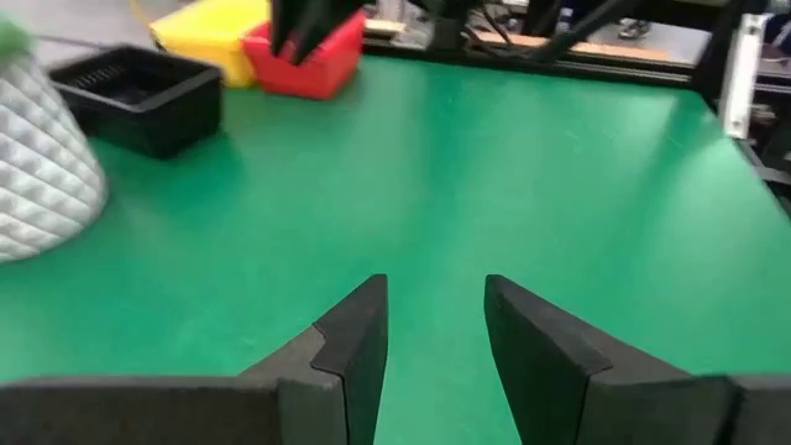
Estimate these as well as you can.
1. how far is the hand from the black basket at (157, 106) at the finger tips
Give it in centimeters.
around 36.0 centimeters
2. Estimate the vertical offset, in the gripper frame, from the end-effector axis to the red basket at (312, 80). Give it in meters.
0.057 meters up
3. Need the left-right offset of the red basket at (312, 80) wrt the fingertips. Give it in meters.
0.115 meters to the left
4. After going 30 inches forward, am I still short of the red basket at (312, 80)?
no
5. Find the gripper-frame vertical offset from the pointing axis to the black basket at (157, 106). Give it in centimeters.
3.5 centimeters up
